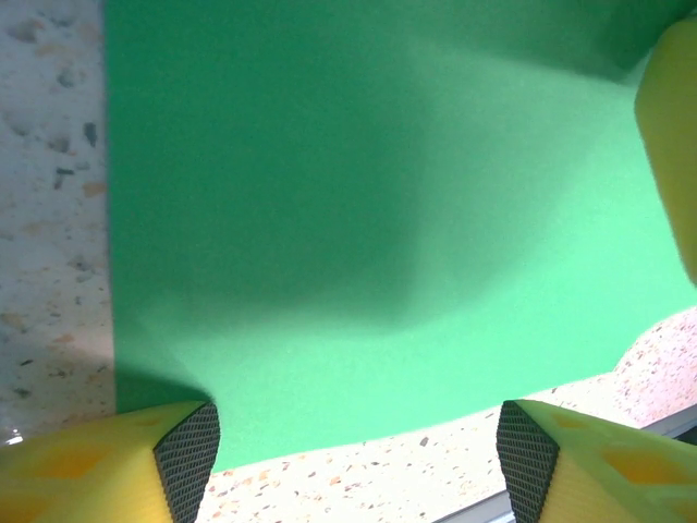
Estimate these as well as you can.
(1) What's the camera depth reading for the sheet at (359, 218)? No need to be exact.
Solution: ~3 inches.
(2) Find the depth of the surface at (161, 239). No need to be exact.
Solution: ~3 inches.
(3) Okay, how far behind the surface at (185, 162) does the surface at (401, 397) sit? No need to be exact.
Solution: ~2 inches.
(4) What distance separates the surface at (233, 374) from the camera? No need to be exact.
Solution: ~4 inches.
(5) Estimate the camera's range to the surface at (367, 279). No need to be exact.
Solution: ~4 inches.
